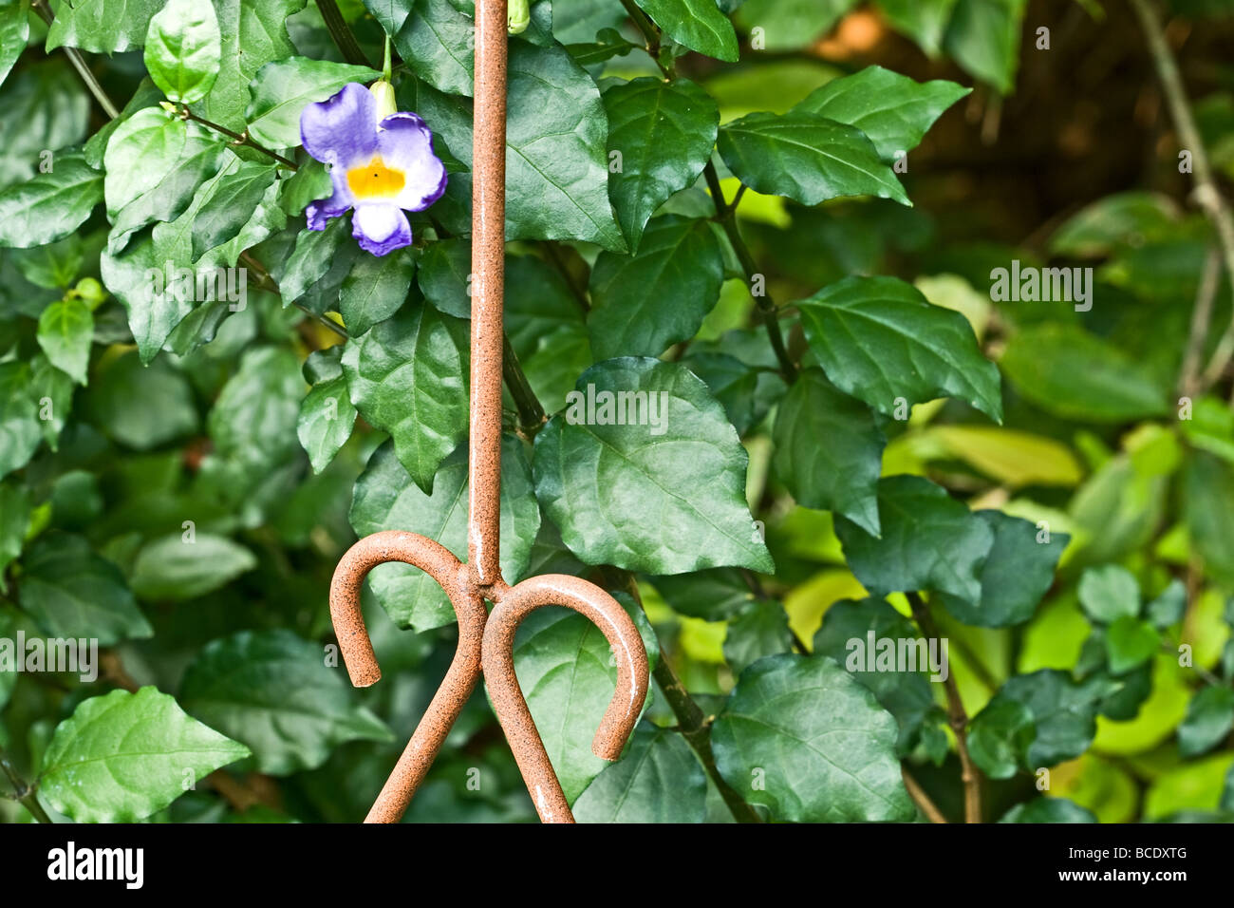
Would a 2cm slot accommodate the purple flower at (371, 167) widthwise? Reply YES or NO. NO
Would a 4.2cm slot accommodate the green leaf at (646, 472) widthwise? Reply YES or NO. NO
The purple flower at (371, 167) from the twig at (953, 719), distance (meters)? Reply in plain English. Between the purple flower at (371, 167) and the twig at (953, 719), the distance is 0.312m.
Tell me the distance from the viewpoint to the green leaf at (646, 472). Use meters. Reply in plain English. From the viewpoint of this photo, the green leaf at (646, 472) is 0.480m away.
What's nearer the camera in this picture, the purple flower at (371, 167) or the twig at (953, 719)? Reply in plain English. Depth-wise, of the purple flower at (371, 167) and the twig at (953, 719), the nearer is the purple flower.
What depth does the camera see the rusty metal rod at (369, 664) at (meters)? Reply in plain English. The rusty metal rod at (369, 664) has a depth from the camera of 0.440m.
